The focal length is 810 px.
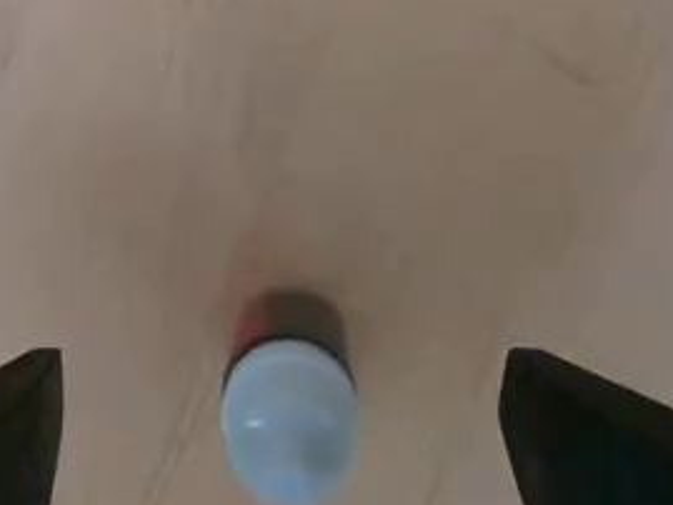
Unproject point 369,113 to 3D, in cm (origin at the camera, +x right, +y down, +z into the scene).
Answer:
(0.4, -2.1, 12.8)

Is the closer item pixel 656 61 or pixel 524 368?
pixel 524 368

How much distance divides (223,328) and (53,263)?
1.19 inches

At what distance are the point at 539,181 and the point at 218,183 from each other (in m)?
0.050

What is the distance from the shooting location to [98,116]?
0.124 metres

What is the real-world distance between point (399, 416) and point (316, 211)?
0.124 feet

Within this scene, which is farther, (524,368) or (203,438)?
(203,438)

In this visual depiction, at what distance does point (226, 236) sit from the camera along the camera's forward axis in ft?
0.428

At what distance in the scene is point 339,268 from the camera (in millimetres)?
133

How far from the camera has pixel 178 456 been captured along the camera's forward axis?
0.454 ft

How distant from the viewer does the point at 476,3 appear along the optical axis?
126mm

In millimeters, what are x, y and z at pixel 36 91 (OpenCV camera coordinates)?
(-48, -26, 123)

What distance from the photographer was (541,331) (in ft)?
0.455

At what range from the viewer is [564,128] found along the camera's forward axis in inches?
5.18

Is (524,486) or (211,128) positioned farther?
(211,128)

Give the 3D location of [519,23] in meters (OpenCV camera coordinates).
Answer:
(0.026, -0.034, 0.127)

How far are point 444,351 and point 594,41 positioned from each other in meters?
0.053

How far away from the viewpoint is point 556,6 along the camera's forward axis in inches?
5.01

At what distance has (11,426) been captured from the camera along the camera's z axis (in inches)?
3.09
